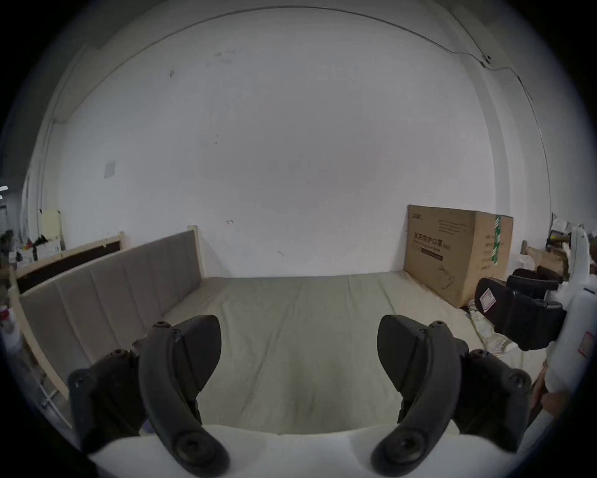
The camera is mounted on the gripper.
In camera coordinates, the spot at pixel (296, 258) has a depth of 119.9 cm.
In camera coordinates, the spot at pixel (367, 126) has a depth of 100.8 cm.
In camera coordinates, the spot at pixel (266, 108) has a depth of 97.7 cm.
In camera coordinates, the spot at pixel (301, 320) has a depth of 72.9 cm.
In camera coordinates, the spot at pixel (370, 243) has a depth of 119.0 cm.
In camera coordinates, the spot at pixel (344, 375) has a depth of 42.4 cm.
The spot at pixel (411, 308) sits 71.9 cm from the camera.
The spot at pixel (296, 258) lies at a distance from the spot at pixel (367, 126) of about 105.8 cm.
